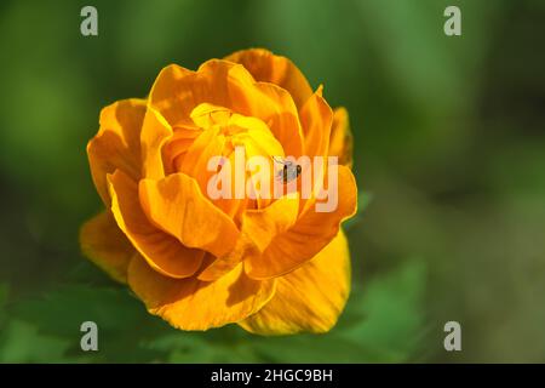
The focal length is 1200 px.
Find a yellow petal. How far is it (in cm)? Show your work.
Pixel: (229, 96)
Edges: (155, 80), (297, 117)
Apparent size = √((297 − 155)² + (117 − 80)²) = 147 px
Real size ≈ 2.5 cm
Distance from the camera = focal length × real size / apparent size = 1200 × 2.5 / 147 = 20.4 cm
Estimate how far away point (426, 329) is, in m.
0.263
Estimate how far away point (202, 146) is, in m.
0.194
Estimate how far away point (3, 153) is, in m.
0.263
